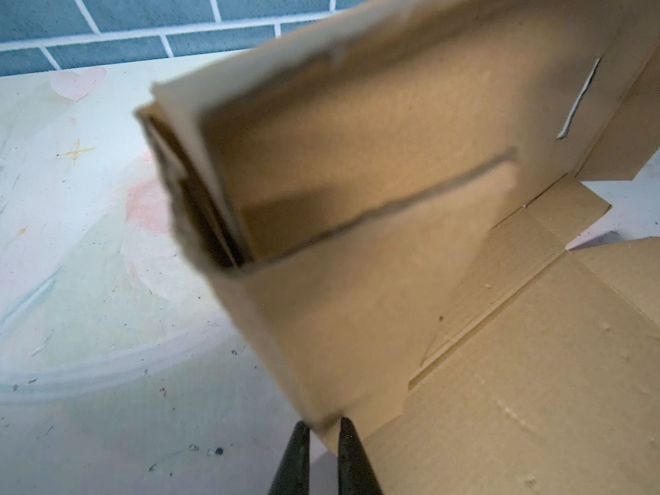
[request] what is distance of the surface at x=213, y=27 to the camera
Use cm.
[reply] Around 32.6 centimetres
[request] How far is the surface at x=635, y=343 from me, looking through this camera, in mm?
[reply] Around 167 millimetres
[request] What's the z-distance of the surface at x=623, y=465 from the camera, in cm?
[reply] Around 13.7 centimetres
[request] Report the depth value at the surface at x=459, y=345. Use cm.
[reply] Around 16.4 centimetres
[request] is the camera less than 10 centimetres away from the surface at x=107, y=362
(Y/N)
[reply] N
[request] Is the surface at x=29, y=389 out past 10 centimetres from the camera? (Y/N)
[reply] Y
